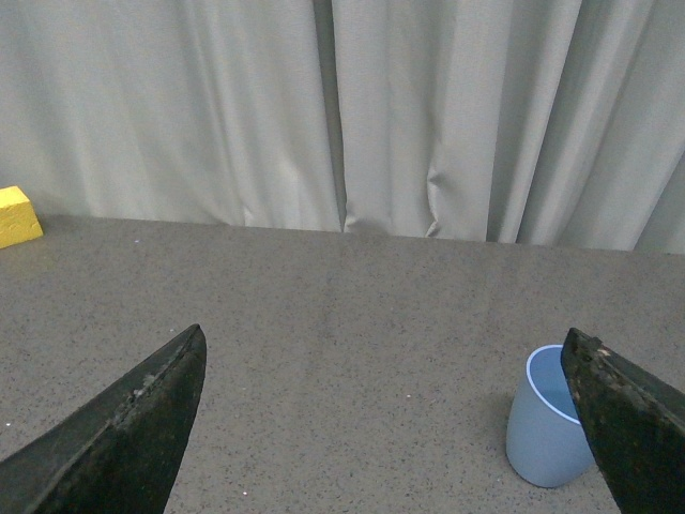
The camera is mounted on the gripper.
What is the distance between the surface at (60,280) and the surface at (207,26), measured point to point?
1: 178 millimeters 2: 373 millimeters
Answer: 2
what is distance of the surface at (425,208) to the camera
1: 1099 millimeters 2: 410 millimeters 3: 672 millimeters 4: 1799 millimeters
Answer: 3
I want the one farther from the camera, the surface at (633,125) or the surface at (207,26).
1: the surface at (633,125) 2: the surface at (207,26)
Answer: 1
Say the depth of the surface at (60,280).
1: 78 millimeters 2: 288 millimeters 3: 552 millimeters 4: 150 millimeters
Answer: 3
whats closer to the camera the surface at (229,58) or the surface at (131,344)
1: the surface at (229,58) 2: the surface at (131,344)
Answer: 2
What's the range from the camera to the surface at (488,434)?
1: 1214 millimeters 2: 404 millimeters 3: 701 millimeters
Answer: 2
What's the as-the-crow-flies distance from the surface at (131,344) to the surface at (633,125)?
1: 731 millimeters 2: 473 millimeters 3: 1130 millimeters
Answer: 1
